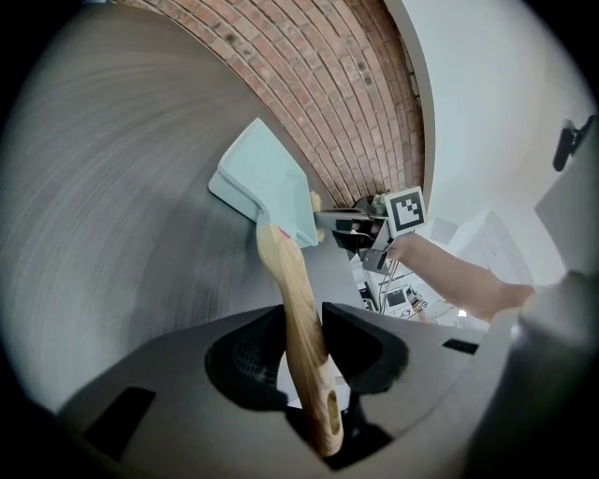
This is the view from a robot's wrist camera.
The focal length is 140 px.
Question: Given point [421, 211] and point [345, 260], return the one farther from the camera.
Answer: Point [345, 260].

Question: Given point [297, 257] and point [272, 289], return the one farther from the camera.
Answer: Point [272, 289].

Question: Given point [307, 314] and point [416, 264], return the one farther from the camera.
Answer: Point [416, 264].

